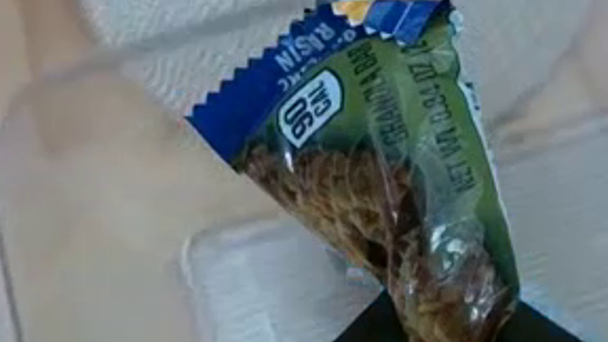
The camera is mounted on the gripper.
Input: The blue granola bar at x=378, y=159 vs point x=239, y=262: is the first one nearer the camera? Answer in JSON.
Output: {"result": true}
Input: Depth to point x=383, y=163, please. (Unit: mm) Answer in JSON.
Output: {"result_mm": 86}
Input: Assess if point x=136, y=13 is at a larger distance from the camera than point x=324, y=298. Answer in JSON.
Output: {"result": true}
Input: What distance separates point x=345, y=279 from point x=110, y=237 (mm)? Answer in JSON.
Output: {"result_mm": 83}
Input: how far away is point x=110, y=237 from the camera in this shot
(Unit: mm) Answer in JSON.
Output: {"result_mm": 242}
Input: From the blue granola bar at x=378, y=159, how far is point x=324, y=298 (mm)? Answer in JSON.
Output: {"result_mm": 146}
